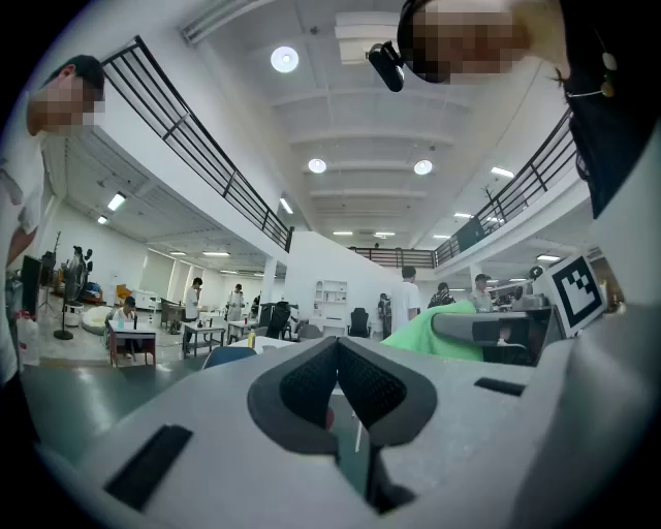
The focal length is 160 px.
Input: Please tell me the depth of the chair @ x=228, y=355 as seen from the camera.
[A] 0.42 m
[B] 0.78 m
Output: [B]
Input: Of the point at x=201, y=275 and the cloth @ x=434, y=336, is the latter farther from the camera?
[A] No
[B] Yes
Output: [A]
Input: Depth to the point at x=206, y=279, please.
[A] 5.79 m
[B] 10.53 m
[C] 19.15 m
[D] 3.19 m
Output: [A]
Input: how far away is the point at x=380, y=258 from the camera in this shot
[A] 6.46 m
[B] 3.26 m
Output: [A]
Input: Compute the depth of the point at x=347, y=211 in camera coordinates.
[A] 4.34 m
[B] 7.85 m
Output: [B]
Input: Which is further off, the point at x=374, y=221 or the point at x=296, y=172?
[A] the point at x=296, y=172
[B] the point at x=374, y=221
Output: [B]
